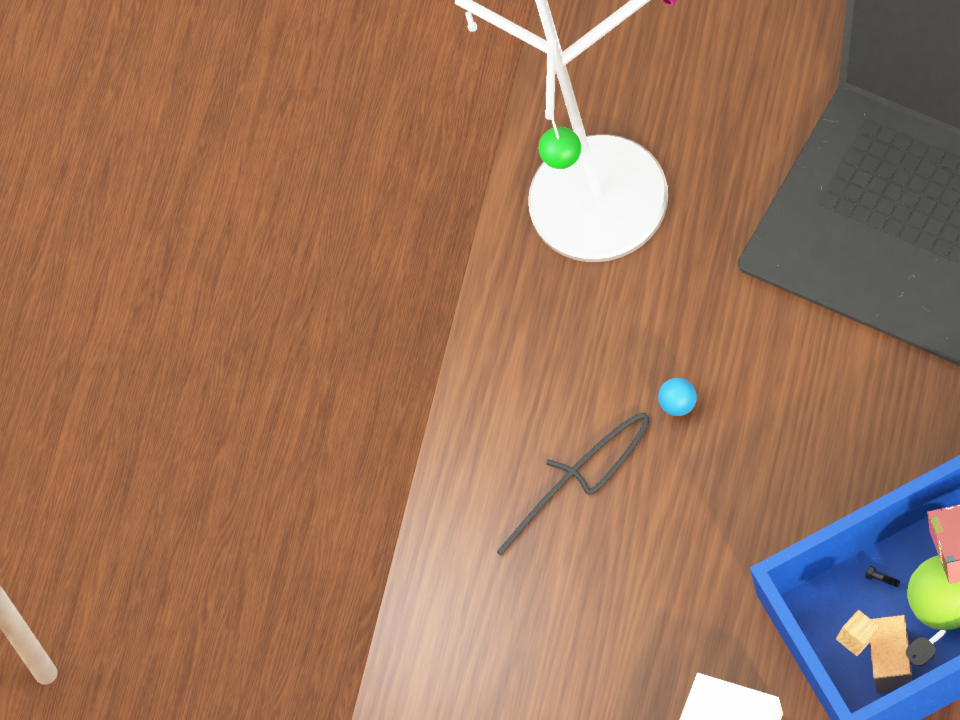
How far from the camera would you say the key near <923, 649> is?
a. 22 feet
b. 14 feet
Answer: b
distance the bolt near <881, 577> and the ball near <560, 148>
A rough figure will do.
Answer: 2 feet.
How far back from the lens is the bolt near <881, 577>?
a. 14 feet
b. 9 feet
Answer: a
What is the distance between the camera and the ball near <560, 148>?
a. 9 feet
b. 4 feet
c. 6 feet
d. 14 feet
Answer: d
